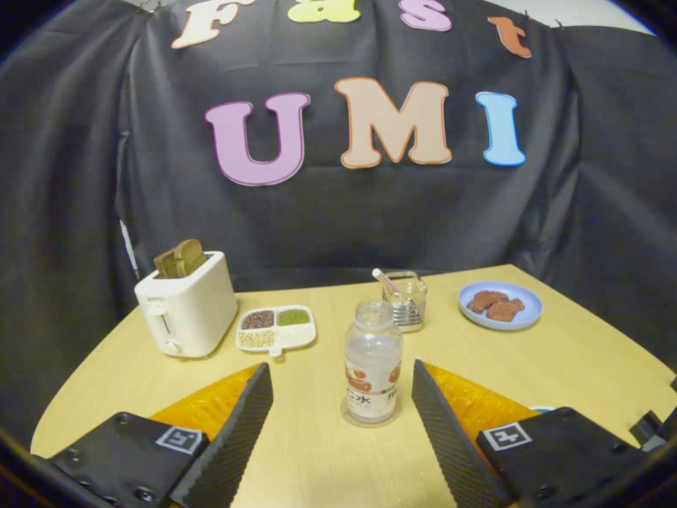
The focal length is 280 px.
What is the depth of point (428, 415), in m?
0.110
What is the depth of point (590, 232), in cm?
77.6
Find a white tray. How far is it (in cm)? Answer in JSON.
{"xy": [306, 337], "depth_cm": 50.6}
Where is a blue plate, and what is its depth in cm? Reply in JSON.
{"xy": [525, 315], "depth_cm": 50.3}
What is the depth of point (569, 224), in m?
0.852
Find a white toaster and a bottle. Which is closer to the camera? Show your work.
White toaster: at (186, 310), depth ≈ 40.7 cm
Bottle: at (372, 362), depth ≈ 25.8 cm
Comparison: 25.8 < 40.7
Closer to the camera: bottle
